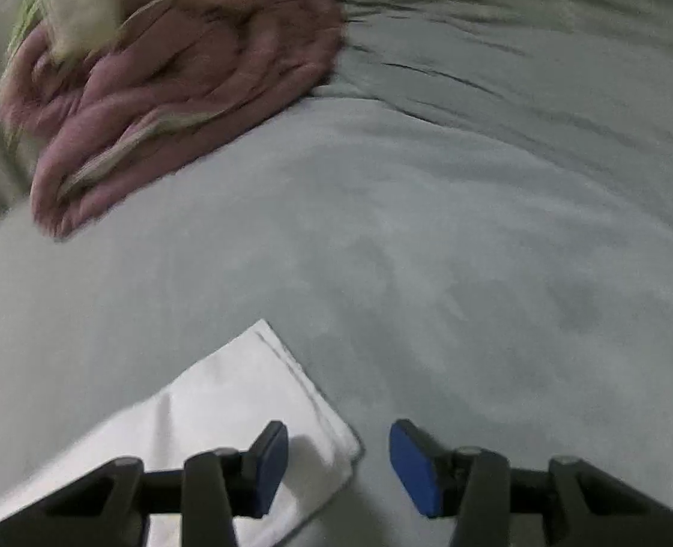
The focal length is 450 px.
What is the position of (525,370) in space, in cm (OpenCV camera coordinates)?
(7.0, 3.4, 15.1)

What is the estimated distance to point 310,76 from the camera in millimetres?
606

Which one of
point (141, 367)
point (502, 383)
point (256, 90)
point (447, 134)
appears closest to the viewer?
point (502, 383)

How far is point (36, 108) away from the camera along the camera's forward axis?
1.687 ft

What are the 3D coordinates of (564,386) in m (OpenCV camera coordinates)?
(0.081, 0.038, 0.139)

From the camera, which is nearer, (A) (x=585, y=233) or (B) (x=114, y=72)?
(A) (x=585, y=233)

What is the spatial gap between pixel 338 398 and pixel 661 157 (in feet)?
0.661

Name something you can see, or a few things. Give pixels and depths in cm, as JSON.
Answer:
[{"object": "white garment", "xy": [249, 394], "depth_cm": 18.9}]

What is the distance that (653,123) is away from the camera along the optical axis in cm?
18.6

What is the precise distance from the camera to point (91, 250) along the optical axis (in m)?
0.451

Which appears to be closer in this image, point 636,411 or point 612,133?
point 636,411

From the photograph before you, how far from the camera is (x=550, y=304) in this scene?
0.550ft

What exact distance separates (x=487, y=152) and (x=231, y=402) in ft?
0.705

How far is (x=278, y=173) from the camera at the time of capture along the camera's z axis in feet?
1.305

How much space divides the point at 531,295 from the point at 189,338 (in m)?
0.183

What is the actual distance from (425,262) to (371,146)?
177 mm

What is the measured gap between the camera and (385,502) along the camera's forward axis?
133 mm

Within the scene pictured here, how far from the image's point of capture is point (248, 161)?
18.33 inches
